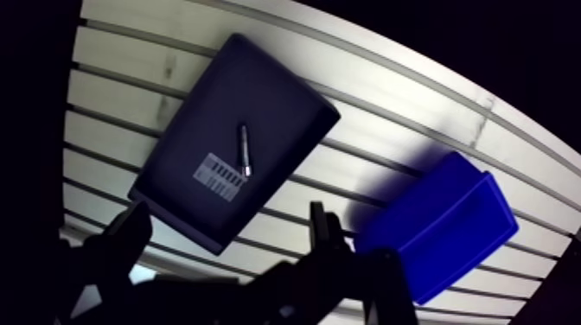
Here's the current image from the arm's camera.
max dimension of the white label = 4.9 centimeters.
